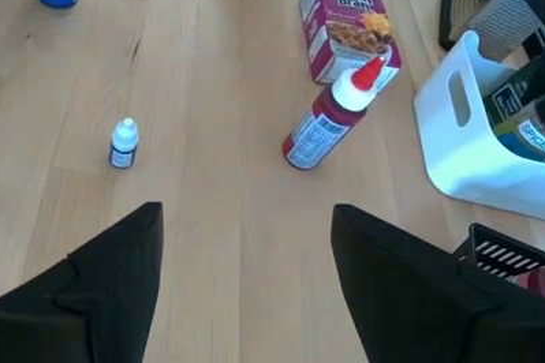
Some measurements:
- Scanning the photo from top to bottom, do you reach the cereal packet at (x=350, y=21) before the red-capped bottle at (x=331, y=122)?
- Yes
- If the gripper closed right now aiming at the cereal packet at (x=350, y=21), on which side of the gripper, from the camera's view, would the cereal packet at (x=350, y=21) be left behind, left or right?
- Right
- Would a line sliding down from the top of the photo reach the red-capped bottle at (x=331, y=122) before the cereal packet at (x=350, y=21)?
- No
